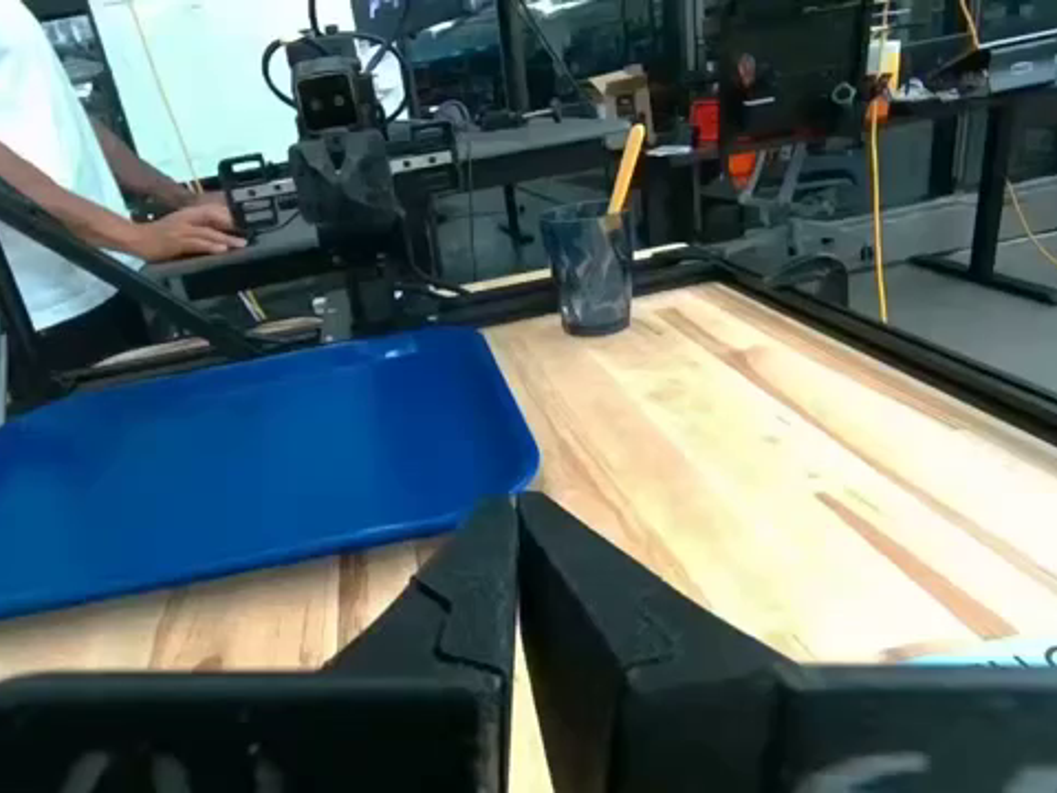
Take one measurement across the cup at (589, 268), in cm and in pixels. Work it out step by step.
Actual span ≈ 7.1 cm
Edge pixels: (554, 276), (630, 261)
Apparent span = √((630 − 554)² + (276 − 261)²) = 77 px
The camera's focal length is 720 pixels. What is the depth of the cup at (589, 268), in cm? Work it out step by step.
Distance from the camera = focal length × actual span ÷ apparent span = 720 × 7.1 ÷ 77 = 66.4 cm
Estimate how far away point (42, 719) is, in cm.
3.5
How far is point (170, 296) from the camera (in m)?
0.730
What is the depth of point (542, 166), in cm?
112.7
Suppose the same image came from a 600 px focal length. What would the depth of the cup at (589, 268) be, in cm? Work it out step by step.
Distance from the camera = focal length × actual span ÷ apparent span = 600 × 7.1 ÷ 77 = 55.3 cm
